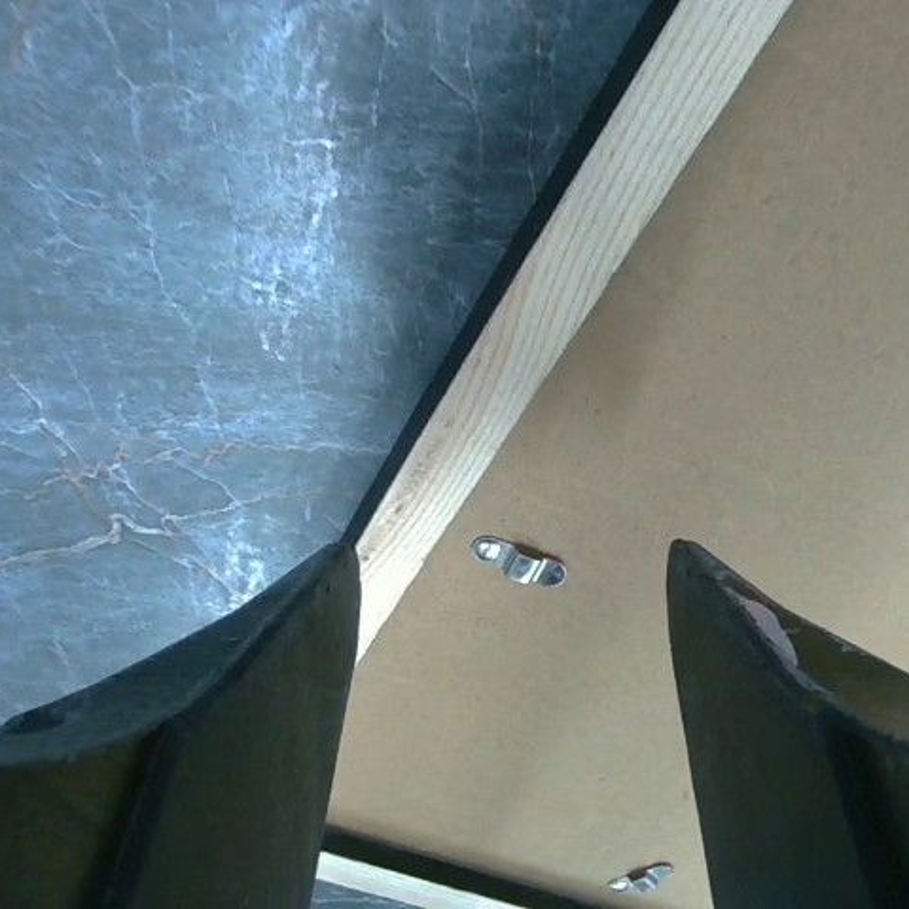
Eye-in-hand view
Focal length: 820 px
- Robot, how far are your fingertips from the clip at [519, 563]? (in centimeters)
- Roughly 5.6 centimeters
